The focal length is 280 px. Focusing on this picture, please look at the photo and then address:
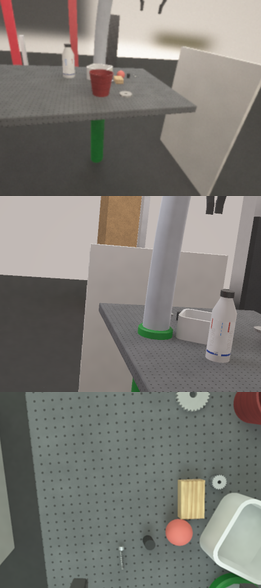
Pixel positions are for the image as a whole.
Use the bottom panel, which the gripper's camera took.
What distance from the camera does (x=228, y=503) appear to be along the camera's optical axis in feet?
1.495

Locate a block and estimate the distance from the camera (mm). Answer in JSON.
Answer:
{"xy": [191, 499], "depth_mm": 452}

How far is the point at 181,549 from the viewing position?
19.20 inches

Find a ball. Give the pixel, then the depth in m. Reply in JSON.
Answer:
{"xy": [179, 532], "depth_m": 0.439}

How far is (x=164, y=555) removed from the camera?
1.594 feet

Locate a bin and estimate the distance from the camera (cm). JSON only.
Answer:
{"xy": [250, 537], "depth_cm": 49.4}

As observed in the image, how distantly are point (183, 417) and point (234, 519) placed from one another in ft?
0.573

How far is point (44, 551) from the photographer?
1.515ft

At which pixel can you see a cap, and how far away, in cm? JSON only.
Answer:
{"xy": [148, 542], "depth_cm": 45.2}

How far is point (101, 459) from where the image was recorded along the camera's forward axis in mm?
449

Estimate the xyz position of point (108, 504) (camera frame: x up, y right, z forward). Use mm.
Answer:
(-25, -37, 462)

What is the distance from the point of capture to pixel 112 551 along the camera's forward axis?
475mm

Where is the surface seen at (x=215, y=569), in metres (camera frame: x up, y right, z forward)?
(-0.139, 0.148, 0.500)

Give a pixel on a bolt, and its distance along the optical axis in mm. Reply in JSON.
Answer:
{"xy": [121, 555], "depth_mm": 470}

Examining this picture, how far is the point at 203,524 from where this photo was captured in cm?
48.5

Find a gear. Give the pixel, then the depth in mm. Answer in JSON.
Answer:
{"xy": [217, 481], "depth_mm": 458}

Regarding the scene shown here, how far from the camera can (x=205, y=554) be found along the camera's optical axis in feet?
1.620
